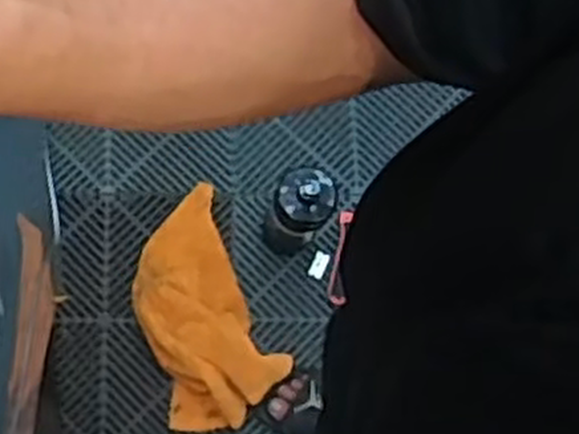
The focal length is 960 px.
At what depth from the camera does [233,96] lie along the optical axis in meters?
0.386

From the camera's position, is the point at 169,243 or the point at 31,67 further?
the point at 169,243

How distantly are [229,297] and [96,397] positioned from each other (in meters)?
0.243

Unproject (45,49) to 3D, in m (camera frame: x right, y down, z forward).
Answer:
(-0.087, -0.060, 0.336)

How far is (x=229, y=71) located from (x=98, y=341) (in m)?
1.085

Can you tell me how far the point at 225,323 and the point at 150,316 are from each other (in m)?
0.109

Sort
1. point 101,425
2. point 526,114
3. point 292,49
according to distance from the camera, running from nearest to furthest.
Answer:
1. point 526,114
2. point 292,49
3. point 101,425

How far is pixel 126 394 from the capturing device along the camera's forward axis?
4.586ft

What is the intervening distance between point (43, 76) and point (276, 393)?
3.601 feet

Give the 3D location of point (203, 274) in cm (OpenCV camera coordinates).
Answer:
(-12.8, 8.5, 142.5)

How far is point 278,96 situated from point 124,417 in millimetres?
1072

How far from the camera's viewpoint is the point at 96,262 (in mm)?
1412

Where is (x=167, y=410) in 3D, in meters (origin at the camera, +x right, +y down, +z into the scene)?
(-0.179, 0.285, 1.402)

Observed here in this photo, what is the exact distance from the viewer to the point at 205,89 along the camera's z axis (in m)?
0.377

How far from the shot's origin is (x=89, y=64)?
0.347 metres

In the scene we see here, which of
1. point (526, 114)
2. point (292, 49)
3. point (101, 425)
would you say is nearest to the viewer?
point (526, 114)

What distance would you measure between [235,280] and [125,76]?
1096mm

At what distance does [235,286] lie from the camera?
1.437 meters

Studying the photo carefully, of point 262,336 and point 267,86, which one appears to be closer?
point 267,86

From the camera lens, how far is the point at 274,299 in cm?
145.0

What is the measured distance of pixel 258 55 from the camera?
0.380 metres

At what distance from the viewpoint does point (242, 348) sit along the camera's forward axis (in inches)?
54.69

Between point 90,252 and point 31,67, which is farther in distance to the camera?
point 90,252
